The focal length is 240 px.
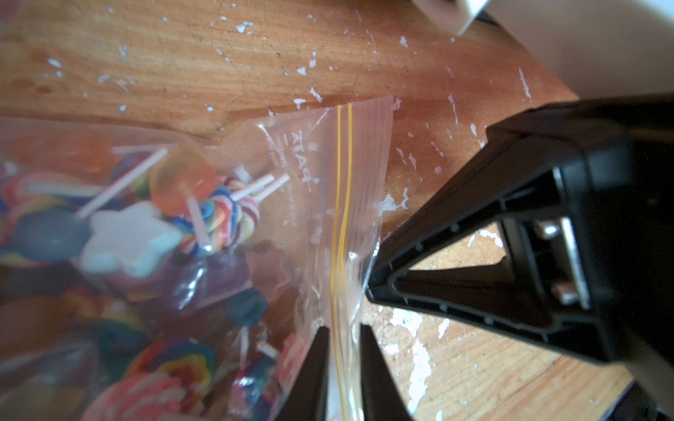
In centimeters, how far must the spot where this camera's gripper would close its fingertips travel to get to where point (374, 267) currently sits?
3.0

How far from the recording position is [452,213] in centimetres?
8.4

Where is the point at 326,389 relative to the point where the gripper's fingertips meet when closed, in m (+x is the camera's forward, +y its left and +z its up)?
(-0.016, 0.005, -0.008)

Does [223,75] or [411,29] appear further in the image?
[411,29]

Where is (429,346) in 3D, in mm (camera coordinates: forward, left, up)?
(145, -54, -82)

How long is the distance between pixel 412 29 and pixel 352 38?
0.169 feet

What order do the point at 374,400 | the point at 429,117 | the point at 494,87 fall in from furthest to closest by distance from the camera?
the point at 494,87, the point at 429,117, the point at 374,400

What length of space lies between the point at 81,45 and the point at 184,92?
3.6 centimetres

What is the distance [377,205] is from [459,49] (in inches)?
5.50

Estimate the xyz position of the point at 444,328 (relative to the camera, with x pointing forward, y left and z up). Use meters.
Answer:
(0.151, -0.066, -0.075)

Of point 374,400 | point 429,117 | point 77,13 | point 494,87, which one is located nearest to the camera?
point 374,400

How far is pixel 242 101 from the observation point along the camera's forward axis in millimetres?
113

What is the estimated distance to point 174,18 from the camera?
0.105 m

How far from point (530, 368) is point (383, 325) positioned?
0.469 feet

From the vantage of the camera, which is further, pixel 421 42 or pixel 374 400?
pixel 421 42

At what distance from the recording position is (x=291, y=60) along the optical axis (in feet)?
0.411

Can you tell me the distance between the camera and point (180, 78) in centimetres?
10.3

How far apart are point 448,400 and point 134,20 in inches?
9.70

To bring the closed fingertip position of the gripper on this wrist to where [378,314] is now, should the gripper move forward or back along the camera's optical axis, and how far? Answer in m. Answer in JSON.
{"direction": "forward", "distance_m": 0.037}

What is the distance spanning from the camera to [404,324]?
13.9 cm

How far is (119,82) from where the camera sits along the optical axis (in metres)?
0.094

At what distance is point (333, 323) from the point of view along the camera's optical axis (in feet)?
0.382

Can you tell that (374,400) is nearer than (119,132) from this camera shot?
Yes

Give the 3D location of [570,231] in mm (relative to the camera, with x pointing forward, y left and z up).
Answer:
(71, -69, -8)

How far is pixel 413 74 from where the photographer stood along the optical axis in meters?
0.161

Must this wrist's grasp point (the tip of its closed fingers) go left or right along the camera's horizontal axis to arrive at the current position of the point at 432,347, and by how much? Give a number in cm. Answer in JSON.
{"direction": "right", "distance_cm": 5.6}

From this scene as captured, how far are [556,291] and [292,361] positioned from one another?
102 millimetres
